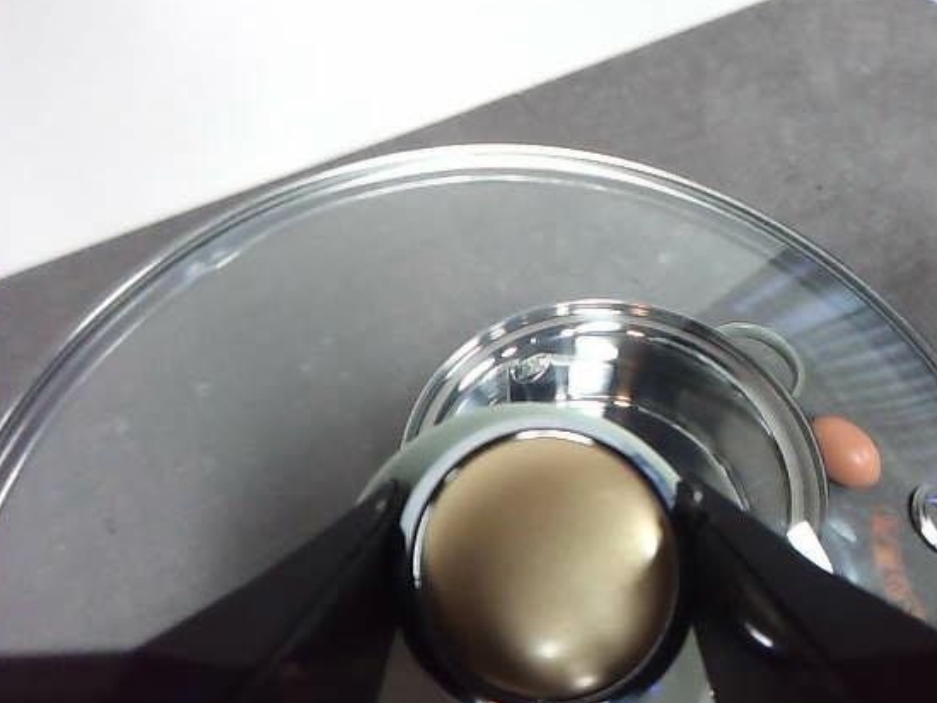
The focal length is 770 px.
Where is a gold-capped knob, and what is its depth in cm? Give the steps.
Position in the image: (550, 548)
Opposite edges: (550, 435), (550, 700)
Span in pixels = 700 - 435 = 265 px
Physical span ≈ 3.5 cm
Distance from the camera = focal length · physical span / span in pixels = 770 · 3.5 / 265 = 10.2 cm
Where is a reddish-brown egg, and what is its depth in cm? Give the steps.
Position in the image: (849, 451)
Opposite edges: (838, 416), (861, 486)
Span in pixels = √((861 - 838)² + (486 - 416)²) = 74 px
Physical span ≈ 5.0 cm
Distance from the camera = focal length · physical span / span in pixels = 770 · 5.0 / 74 = 52.0 cm
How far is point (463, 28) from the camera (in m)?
0.735
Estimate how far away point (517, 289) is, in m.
0.669
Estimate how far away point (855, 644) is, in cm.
7.8
